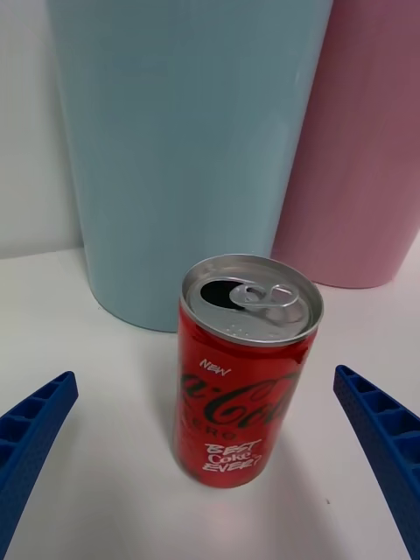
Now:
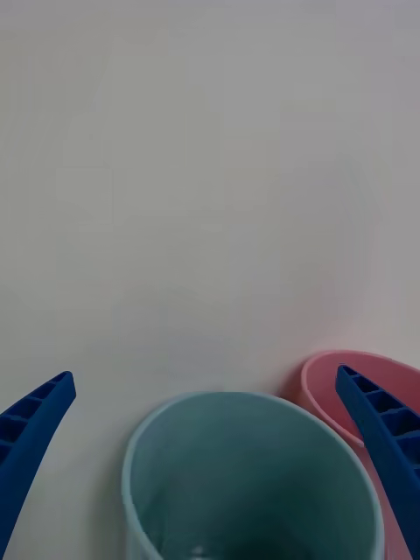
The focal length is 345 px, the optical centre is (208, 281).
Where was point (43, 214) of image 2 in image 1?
out of view
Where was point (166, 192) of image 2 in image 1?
out of view
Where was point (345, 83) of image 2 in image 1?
out of view
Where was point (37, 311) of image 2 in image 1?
out of view
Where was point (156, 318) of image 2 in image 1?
out of view
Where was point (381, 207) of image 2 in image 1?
out of view
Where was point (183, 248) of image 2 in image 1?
out of view
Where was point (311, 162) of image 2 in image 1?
out of view
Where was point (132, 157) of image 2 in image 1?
out of view
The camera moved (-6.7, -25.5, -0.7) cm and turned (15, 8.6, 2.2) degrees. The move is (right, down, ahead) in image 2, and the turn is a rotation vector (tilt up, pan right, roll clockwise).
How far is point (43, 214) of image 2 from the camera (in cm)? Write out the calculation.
Same point in image 1: out of view, so can't triangulate
Depth: about 18.3 cm
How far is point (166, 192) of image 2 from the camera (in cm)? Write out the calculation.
Same point in image 1: out of view, so can't triangulate
Depth: about 21.8 cm
